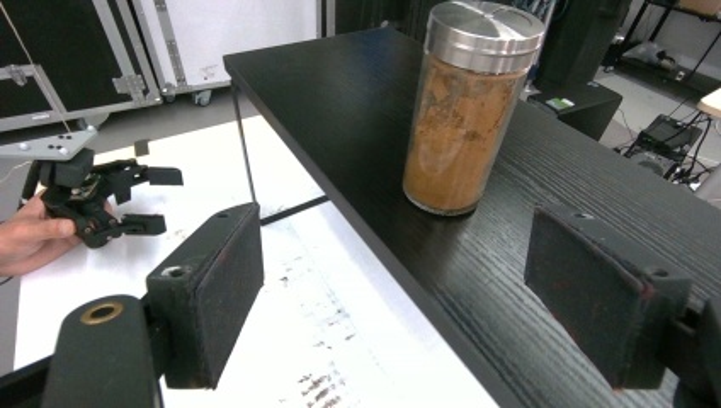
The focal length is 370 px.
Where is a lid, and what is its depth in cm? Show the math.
Position in the image: (483, 38)
Endpoints: (429, 26), (539, 47)
Size in pixels = √((539 - 429)² + (47 - 26)²) = 112 px
Physical size ≈ 4.6 cm
Distance from the camera = focal length · physical size / size in pixels = 370 · 4.6 / 112 = 15.2 cm
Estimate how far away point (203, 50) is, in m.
1.771
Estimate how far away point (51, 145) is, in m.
0.366
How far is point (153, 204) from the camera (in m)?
0.503
